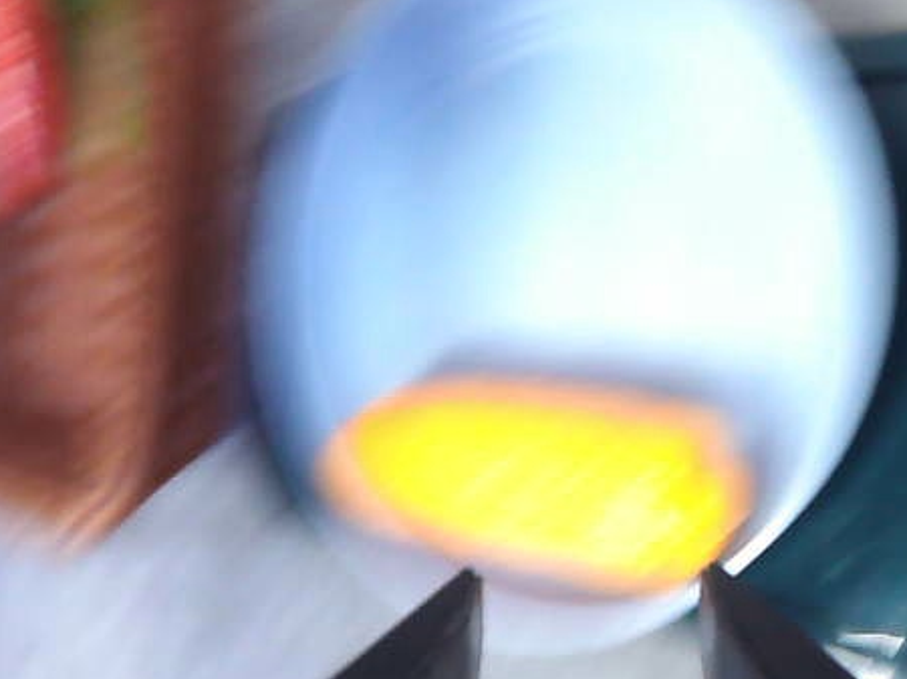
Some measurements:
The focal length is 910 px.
Could you work out how far sideways the hand needs to shift to line up with the corn? (in metres)
left: 0.013 metres
How far from the camera would you say the corn is? (in metres)
0.236 metres
